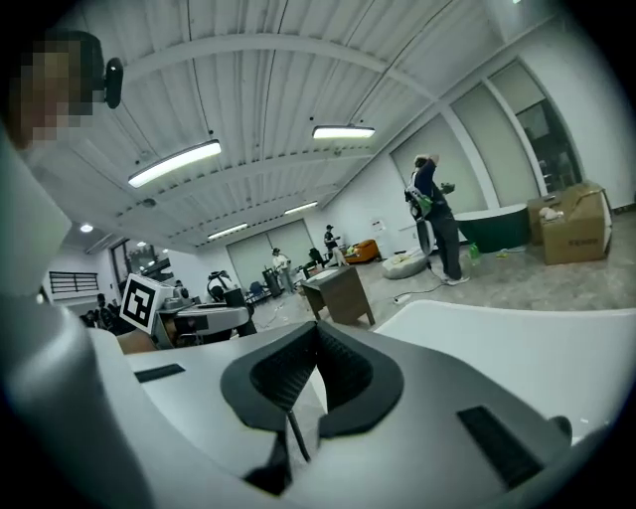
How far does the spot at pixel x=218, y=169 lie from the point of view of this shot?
1.96 m.
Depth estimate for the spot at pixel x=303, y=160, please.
2.56 m.
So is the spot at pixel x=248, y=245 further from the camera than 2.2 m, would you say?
Yes.
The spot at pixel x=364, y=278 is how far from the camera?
3.27 m.
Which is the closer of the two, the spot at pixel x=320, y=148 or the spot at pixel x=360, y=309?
The spot at pixel x=360, y=309.
